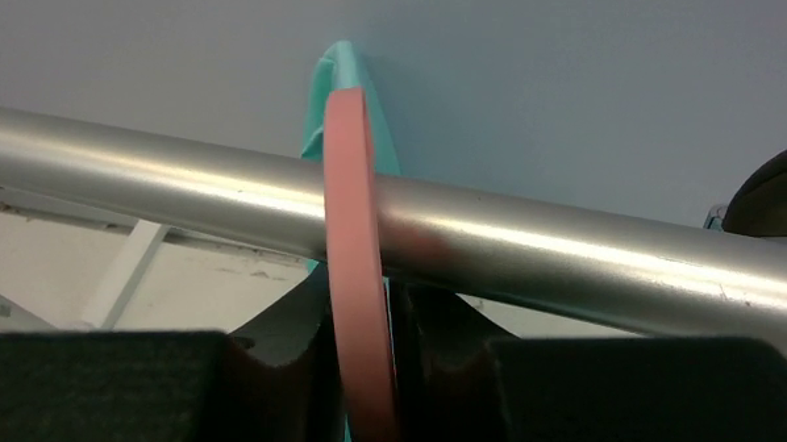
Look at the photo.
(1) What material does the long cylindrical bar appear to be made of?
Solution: The bar appears to be made of a smooth, shiny metal.
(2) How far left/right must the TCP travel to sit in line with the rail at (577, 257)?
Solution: Right by 0.041 metres.
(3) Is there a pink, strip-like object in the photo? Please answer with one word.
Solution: Yes
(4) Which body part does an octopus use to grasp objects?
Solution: An octopus grasps objects with its sucker-lined arms.
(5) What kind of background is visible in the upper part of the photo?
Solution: The upper part of the photo shows a plain, bluish-grey surface.
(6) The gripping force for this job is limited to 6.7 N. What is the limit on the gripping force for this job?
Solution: 6.7 N
